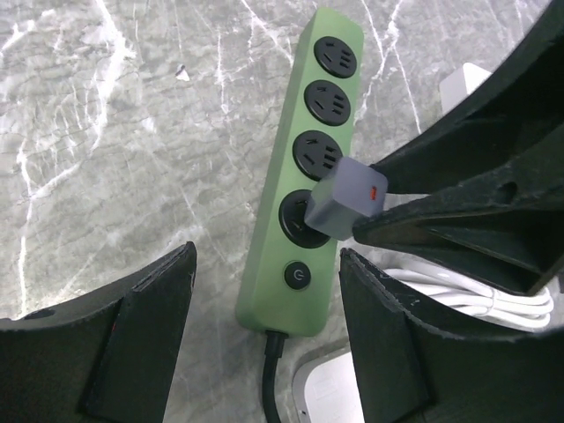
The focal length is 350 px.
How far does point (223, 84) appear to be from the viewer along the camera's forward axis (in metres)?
0.25

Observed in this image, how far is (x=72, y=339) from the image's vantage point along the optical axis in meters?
0.06

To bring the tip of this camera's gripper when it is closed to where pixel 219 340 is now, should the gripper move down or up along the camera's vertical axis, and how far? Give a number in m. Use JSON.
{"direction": "down", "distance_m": 0.054}

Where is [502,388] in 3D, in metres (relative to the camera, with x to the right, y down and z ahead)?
(0.030, 0.023, 0.046)

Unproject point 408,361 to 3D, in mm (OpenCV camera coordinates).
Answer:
(26, 30, 70)

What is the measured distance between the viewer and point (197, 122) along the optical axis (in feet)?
0.76

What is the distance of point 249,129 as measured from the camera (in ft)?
0.80

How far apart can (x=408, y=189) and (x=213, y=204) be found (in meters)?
0.12

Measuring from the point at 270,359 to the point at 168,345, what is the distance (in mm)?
86

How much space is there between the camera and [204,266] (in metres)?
0.20

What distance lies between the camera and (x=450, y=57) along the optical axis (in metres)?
0.37

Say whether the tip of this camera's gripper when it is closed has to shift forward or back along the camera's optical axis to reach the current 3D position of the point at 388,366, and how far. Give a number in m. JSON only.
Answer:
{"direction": "back", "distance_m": 0.066}

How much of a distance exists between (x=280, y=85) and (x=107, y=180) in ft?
0.48

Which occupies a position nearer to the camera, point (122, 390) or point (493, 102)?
point (122, 390)

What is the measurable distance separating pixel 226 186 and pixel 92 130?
0.09 metres

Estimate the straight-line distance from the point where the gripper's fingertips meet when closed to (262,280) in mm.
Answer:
40

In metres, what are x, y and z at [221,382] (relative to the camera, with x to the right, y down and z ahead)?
(-0.032, 0.093, 0.188)

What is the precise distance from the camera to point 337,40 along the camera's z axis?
0.26m

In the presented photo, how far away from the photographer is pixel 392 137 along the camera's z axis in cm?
30.0

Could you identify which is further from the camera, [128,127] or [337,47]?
[337,47]

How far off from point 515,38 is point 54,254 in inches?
22.18

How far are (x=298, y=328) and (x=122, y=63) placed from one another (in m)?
0.20

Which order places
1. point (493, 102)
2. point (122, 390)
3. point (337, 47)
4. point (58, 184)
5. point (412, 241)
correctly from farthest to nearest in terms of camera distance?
point (337, 47) > point (58, 184) > point (412, 241) > point (493, 102) > point (122, 390)

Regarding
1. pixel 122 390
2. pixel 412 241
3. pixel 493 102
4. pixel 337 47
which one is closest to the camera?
pixel 122 390

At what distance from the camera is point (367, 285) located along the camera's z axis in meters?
0.10

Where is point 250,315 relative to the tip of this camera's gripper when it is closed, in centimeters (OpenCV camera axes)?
(-1.0, 3.5, 3.1)

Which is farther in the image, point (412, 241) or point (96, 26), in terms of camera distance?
point (96, 26)
